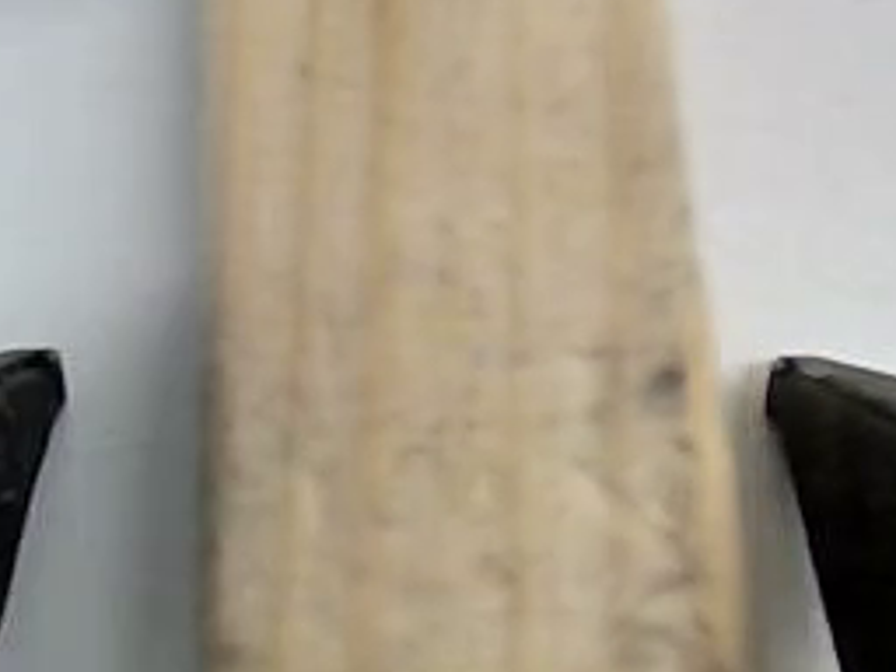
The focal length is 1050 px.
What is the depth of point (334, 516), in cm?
7.8
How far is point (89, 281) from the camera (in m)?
0.102
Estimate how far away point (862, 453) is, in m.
0.077
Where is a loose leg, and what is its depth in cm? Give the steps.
Location: (446, 418)
Opposite edges: (212, 204), (688, 202)
Size in pixels = √((688 − 212)² + (204 − 202)²) = 476 px
Real size ≈ 3.9 cm
Distance = focal length × real size ÷ size in pixels = 1050 × 3.9 ÷ 476 = 8.6 cm
